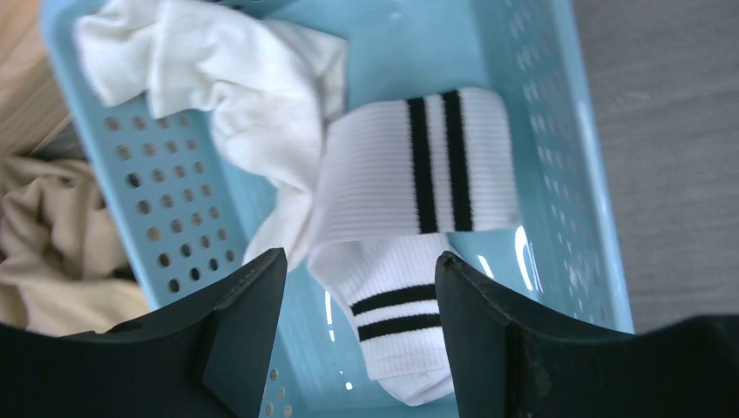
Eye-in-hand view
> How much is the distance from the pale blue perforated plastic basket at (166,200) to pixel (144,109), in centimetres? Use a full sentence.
Measured point to point, the pale blue perforated plastic basket at (166,200) and pixel (144,109) are 5.1 centimetres apart.
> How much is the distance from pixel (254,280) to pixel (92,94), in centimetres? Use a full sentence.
Measured point to point, pixel (254,280) and pixel (92,94) are 14.5 centimetres apart.
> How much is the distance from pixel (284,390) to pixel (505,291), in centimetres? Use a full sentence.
Measured point to point, pixel (284,390) and pixel (505,291) are 21.4 centimetres apart.
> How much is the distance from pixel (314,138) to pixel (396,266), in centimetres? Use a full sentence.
Measured point to point, pixel (314,138) and pixel (396,266) are 8.6 centimetres apart.
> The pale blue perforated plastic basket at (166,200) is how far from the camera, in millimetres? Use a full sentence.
Relative to the camera, the pale blue perforated plastic basket at (166,200) sits at a depth of 210 millimetres.
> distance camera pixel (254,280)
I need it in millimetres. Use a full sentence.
The depth of pixel (254,280) is 110 millimetres.
